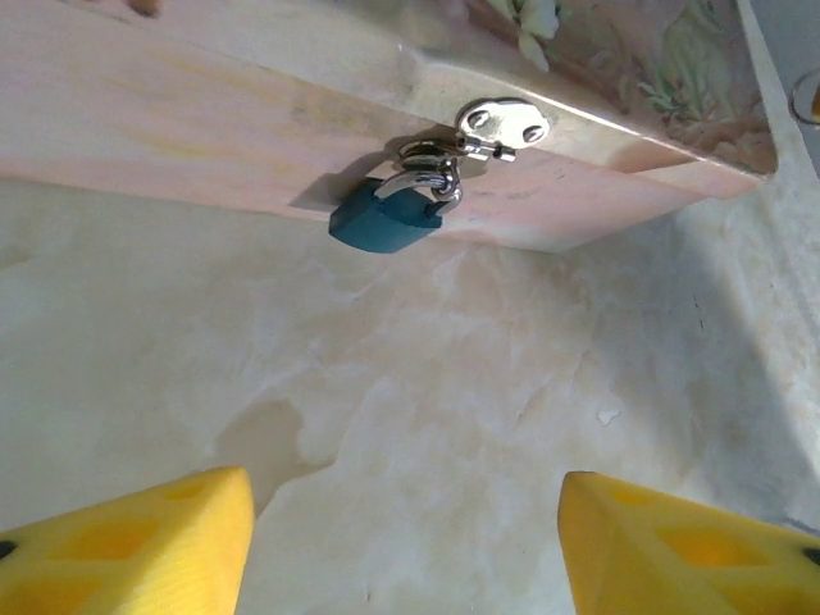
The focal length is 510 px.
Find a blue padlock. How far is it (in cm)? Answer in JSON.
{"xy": [368, 223], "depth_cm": 14.1}
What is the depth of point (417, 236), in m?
0.144
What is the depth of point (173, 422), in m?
0.129
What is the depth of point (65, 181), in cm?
12.4
